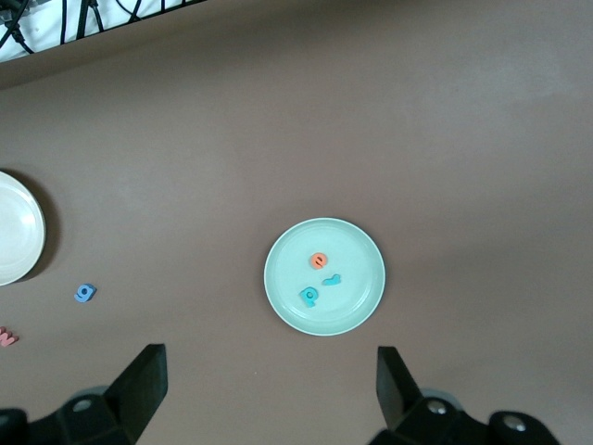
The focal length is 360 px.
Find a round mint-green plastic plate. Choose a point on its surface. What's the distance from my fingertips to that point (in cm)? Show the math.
Where the fingertips would meet: at (275, 354), depth ≈ 16.4 cm
Round mint-green plastic plate: at (345, 301), depth ≈ 61.1 cm
Forward = object depth − fingertip depth = 61.1 − 16.4 = 44.7 cm
Right of the fingertips ≈ 9.0 cm
Down from the fingertips ≈ 7.3 cm
Distance = √(forward² + right² + down²) = √(44.7² + 9.0² + 7.3²) = 46.2 cm
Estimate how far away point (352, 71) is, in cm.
57.8
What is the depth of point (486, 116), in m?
0.58
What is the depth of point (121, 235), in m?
0.61
